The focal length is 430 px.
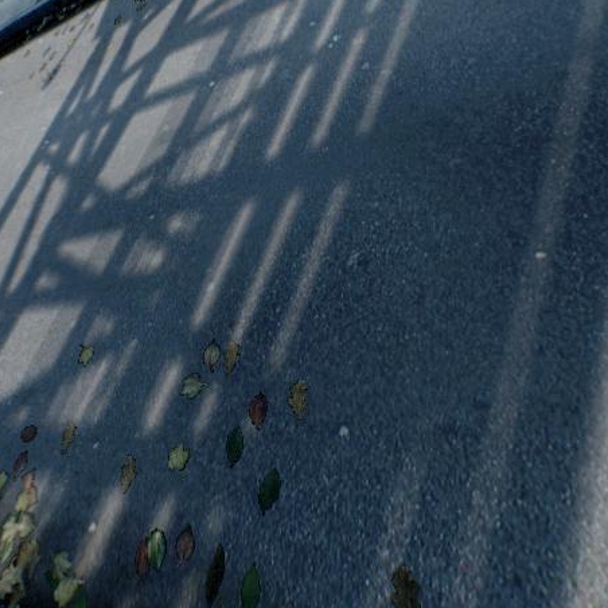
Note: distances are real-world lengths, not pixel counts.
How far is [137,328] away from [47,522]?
126 centimetres

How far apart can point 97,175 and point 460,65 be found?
326cm

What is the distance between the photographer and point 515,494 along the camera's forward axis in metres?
1.72

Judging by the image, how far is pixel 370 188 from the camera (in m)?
2.53

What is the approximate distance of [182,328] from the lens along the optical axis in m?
2.76

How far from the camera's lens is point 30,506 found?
2.75 metres

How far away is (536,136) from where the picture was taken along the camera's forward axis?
7.25ft

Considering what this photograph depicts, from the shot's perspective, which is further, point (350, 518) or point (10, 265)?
point (10, 265)

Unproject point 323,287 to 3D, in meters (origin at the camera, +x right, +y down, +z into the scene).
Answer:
(0.10, -0.10, 2.42)

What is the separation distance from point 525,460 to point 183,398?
1.76 metres

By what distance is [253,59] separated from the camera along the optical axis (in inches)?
141

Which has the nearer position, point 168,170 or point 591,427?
point 591,427

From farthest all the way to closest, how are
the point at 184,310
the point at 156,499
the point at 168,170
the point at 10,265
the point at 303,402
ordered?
the point at 10,265
the point at 168,170
the point at 184,310
the point at 156,499
the point at 303,402

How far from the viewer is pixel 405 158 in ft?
8.23

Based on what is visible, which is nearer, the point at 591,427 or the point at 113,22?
the point at 591,427

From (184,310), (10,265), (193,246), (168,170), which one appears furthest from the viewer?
(10,265)

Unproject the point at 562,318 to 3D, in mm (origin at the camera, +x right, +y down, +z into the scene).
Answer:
(1081, 52, 1861)

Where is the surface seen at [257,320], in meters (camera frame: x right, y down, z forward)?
(-0.28, 0.09, 2.53)

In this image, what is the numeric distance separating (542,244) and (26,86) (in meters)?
6.95

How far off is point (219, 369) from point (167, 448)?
526mm

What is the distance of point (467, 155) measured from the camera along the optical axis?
2.34 m

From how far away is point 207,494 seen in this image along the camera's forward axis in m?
2.26

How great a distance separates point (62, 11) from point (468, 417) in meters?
8.20
